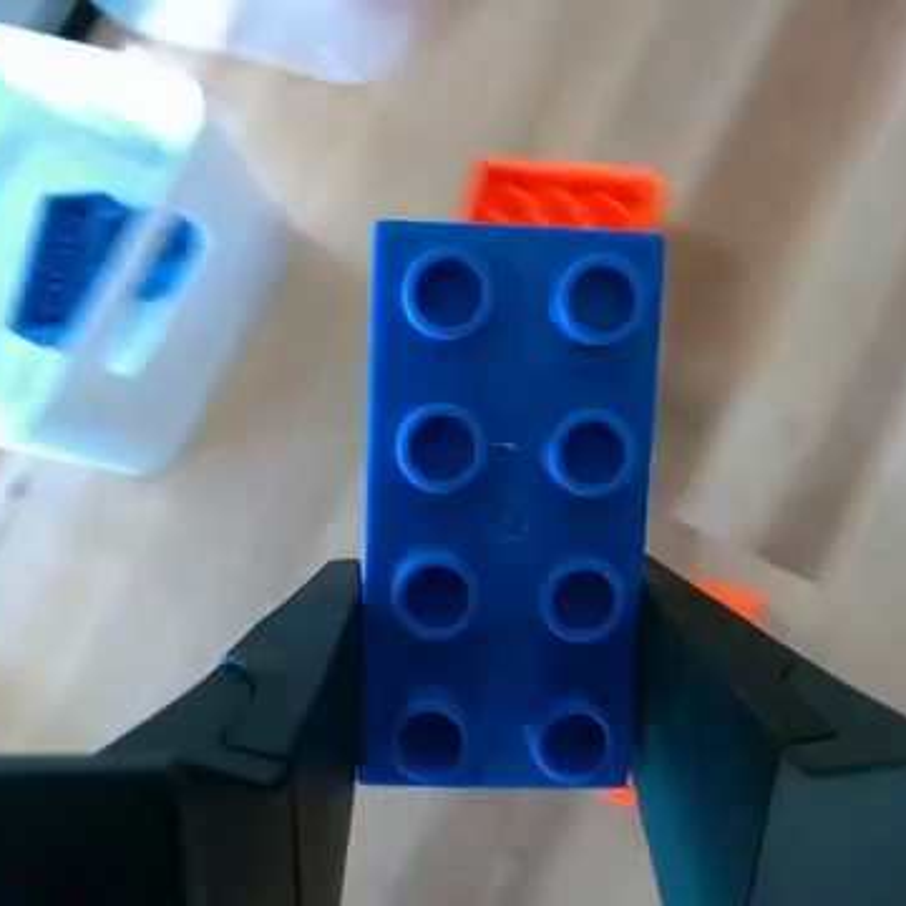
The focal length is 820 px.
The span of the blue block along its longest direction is 6 cm.
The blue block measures 3 cm across.
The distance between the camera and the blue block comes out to 9 cm.
